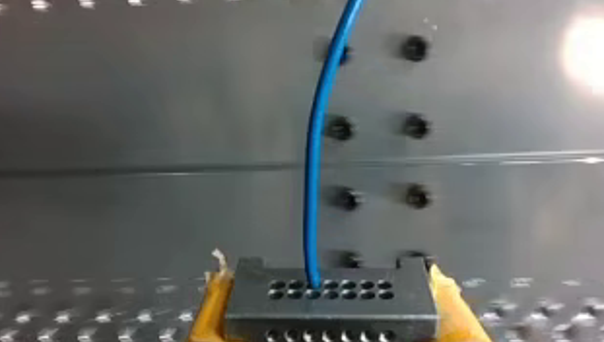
Query: If I'm looking through this camera, how far away is pixel (x=105, y=317)? Report lengths in inches. Tell me briefly.
Result: 10.9 inches from the camera.
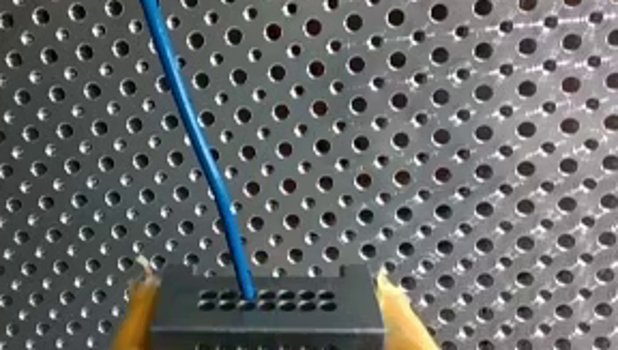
Query: If I'm looking through this camera, how far away is pixel (x=387, y=11)? Report lengths in inches. Tell me briefly.
Result: 12.7 inches from the camera.
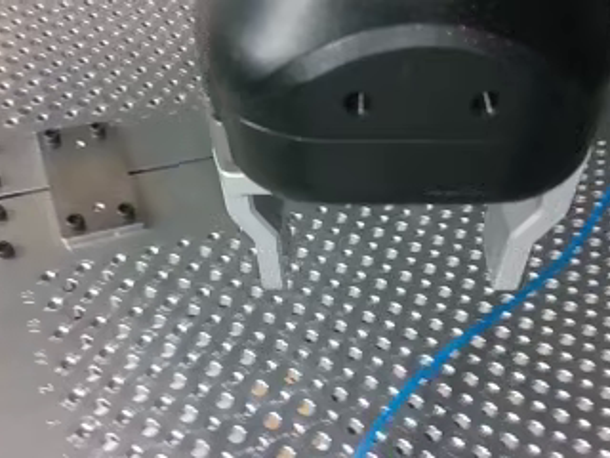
Query: If I'm looking through this camera, how far away is pixel (x=77, y=117)? Report lengths in inches. Tell me briefly.
Result: 17.4 inches from the camera.
